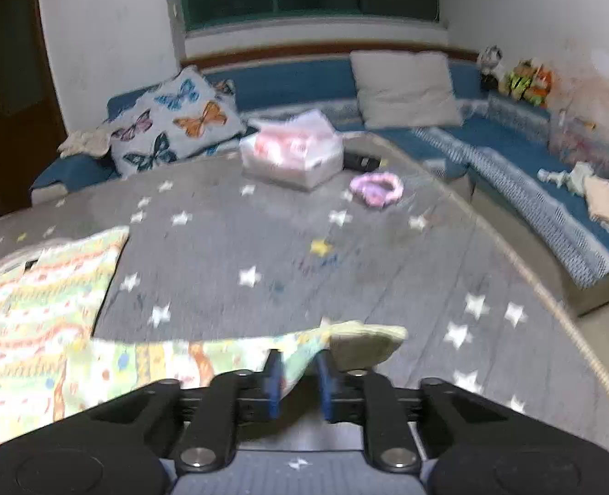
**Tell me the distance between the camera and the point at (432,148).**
About 146 cm

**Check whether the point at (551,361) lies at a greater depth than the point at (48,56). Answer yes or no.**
No

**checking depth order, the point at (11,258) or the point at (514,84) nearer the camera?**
The point at (11,258)

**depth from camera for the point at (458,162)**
About 134 cm

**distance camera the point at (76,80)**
About 149 cm

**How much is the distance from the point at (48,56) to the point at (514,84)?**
About 275 cm

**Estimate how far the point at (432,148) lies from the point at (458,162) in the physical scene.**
About 17 cm

